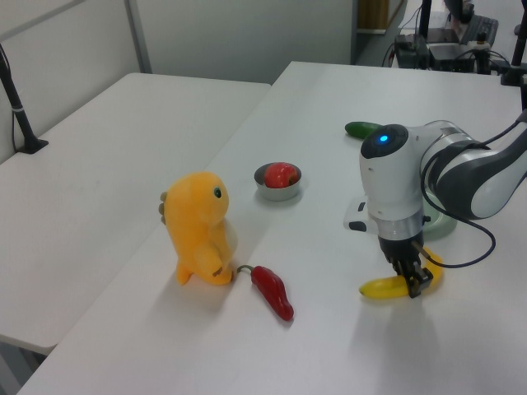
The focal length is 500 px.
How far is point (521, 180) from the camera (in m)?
0.693
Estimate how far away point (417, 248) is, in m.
0.841
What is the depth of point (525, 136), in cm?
66.5
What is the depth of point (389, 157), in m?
0.709
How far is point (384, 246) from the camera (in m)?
0.853
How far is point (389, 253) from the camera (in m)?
0.851
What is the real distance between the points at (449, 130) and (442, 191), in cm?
10.3
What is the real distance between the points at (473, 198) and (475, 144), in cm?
9.4
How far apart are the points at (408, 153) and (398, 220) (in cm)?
11.9
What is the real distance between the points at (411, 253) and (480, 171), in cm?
21.6
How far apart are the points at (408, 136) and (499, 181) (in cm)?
13.4
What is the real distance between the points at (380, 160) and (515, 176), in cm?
18.0
